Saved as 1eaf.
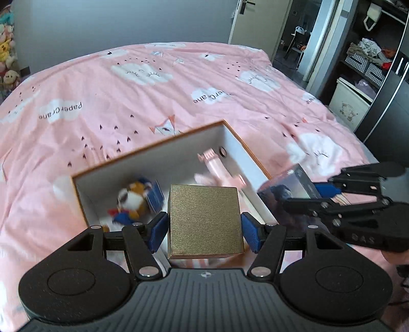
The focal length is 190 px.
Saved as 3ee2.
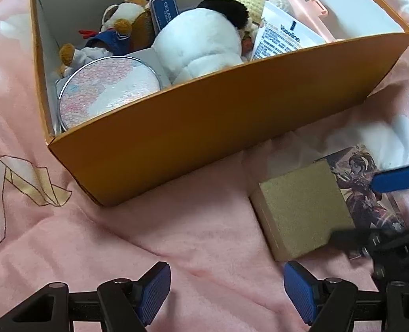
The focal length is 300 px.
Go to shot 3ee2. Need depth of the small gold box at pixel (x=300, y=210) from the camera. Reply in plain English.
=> I'd estimate 194 mm.
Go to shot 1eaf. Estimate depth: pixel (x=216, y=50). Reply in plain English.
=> 1033 mm.
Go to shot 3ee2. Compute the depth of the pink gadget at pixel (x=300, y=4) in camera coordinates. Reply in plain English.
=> The pink gadget at pixel (x=300, y=4) sits about 255 mm away.
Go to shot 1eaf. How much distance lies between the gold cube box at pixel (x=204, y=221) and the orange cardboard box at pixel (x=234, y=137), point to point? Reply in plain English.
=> 247 mm
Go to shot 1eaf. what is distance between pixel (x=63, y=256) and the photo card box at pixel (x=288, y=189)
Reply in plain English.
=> Estimated: 197 mm.
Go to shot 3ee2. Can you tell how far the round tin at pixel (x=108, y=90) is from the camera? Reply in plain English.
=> Its depth is about 181 mm.
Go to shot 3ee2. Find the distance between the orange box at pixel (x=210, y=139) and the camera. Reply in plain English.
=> Roughly 215 mm.
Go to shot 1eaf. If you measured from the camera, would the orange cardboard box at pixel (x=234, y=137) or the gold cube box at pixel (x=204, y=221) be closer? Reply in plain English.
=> The gold cube box is closer.
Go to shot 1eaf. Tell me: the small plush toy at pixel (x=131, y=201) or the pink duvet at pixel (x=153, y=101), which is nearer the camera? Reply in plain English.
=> The small plush toy is nearer.
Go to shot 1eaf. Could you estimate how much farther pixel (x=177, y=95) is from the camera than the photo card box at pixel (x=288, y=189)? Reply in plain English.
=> by 418 mm
